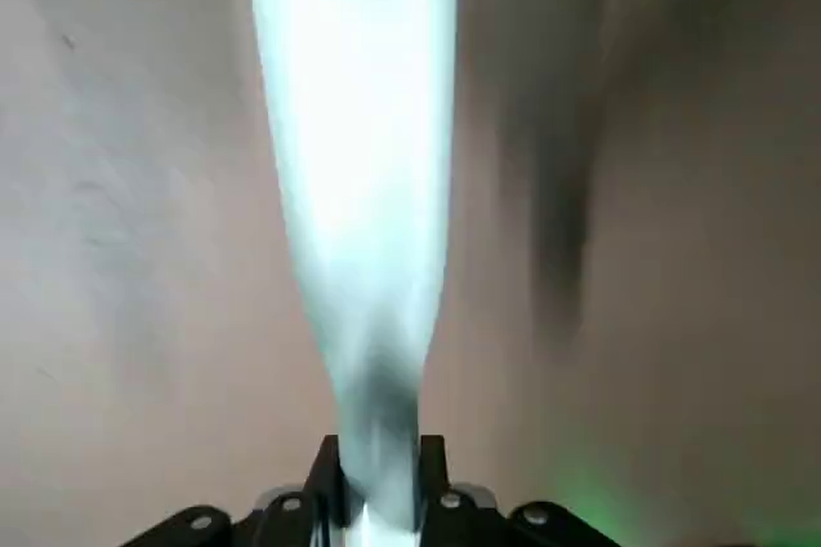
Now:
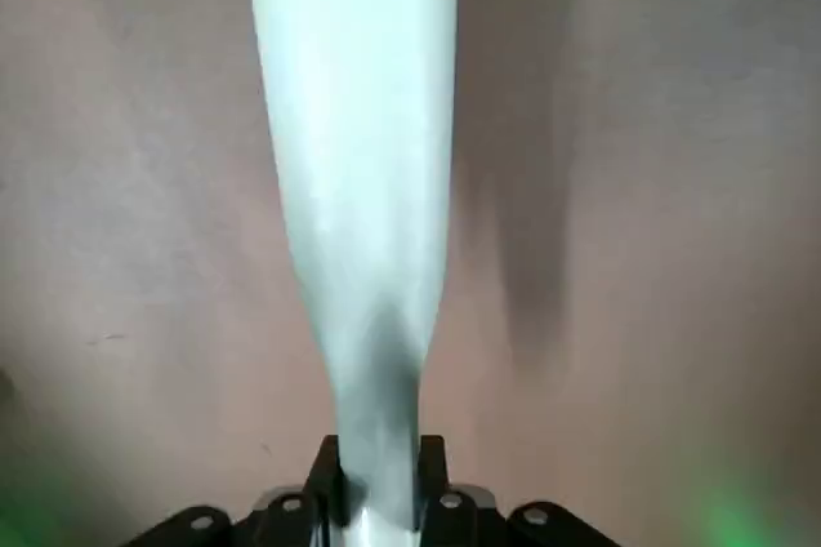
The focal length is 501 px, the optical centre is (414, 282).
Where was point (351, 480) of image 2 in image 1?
moved
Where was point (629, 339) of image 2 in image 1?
hidden
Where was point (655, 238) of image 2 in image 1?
hidden
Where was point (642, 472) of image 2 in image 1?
[438, 411]
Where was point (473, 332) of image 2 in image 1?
[237, 245]
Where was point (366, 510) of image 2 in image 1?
moved
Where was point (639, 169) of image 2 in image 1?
hidden
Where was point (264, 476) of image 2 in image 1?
[50, 411]
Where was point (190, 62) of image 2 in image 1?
out of view
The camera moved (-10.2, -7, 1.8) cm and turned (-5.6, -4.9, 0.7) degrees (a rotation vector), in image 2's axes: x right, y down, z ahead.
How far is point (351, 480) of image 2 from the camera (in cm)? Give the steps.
Same point in image 1: it moved, so can't triangulate
Depth by eye ≈ 13.4 cm
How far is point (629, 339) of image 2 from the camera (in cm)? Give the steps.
Same point in image 1: hidden, so can't triangulate
Depth by eye ≈ 25.9 cm
